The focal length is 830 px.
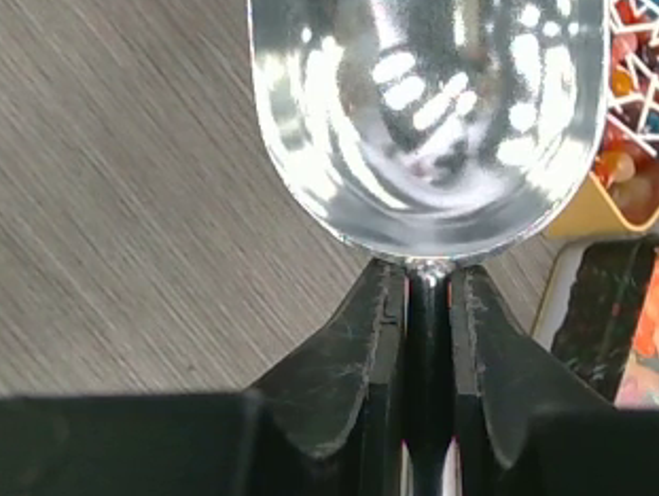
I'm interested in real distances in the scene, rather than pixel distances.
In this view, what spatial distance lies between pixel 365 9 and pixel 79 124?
0.166m

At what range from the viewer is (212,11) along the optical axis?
288 mm

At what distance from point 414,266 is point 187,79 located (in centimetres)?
17.2

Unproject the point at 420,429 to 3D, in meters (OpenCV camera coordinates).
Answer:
(0.012, 0.024, 0.113)

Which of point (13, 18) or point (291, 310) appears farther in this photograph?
point (291, 310)

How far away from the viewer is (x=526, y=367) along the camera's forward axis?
93mm

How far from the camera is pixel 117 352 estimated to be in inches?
10.71

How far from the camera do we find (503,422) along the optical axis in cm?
7.6

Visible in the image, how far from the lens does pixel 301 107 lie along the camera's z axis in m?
0.132

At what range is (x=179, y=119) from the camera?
0.282m

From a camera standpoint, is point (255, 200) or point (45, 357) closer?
point (45, 357)

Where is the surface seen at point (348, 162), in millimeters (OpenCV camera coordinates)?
(3, -14, 132)

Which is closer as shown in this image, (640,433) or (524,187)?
(640,433)

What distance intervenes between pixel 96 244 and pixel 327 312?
8.2 cm

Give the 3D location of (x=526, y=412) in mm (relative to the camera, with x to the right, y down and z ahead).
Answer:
(19, 16, 80)

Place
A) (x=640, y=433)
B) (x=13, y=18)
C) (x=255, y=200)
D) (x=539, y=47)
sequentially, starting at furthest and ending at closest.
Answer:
(x=255, y=200) → (x=13, y=18) → (x=539, y=47) → (x=640, y=433)

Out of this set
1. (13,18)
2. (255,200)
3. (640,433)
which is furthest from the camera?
(255,200)

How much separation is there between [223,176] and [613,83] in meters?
0.176

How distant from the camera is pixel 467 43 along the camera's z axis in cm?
12.4

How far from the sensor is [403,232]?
5.27 inches

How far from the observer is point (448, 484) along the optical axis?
4.46 inches

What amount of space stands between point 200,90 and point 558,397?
0.222 metres

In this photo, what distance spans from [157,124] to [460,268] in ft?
0.554
